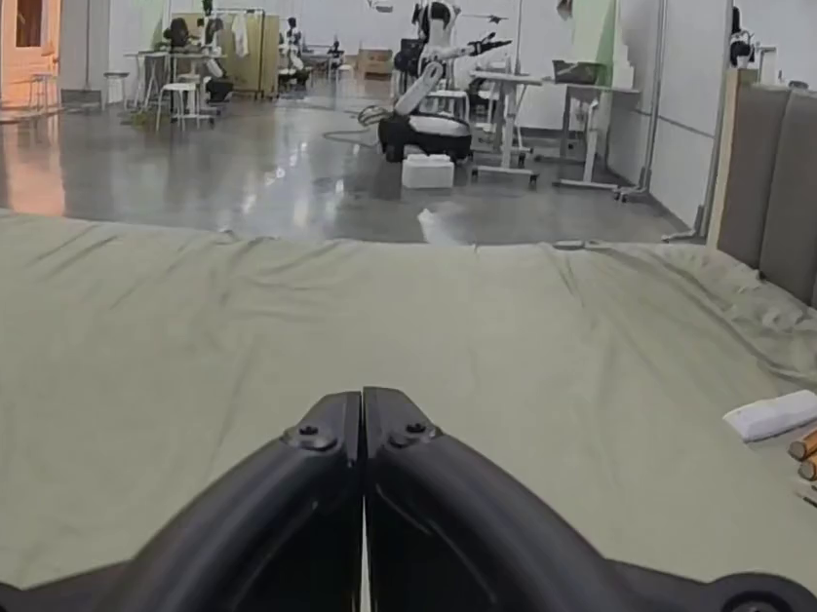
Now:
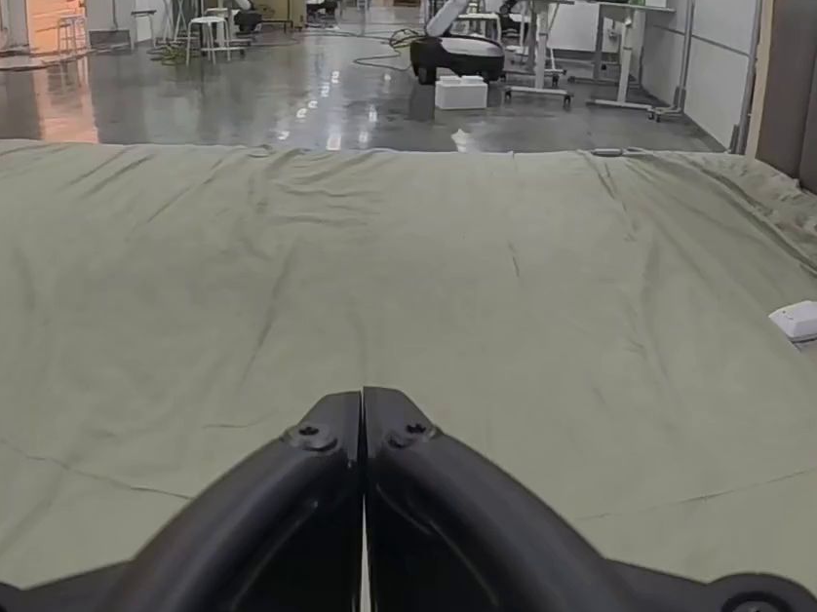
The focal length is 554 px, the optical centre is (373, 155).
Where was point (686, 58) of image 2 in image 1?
[652, 139]
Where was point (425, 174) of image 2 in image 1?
[388, 269]
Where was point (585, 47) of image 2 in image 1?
[552, 125]
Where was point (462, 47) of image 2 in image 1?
[430, 125]
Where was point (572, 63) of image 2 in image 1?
[539, 142]
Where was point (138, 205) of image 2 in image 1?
[102, 289]
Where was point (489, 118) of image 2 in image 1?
[455, 197]
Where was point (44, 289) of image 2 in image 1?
[7, 373]
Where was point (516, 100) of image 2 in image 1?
[482, 180]
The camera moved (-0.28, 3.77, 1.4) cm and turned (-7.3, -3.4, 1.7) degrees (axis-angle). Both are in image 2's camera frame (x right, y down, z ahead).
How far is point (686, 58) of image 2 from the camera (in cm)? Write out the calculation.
In image 1: (652, 139)
Lens distortion: too large to triangulate
Depth ~ 306.8 cm
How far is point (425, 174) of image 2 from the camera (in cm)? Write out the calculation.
In image 1: (388, 269)
Lens distortion: small
Corrected for the turn = (388, 269) rotated by (7.3, 3.4, -1.7) degrees = (423, 196)
Shift in y = 196 - 174 = 22 px
Pixels from centre = 196 - 155 = 41 px
Depth = (focal length * move down - pixels from centre * move ahead) / shift = (554 * 3.77 - 41 * 1.4) / 22 = (2088.58 - 57.4) / 22 = 2031.18 / 22 = 92.3 cm
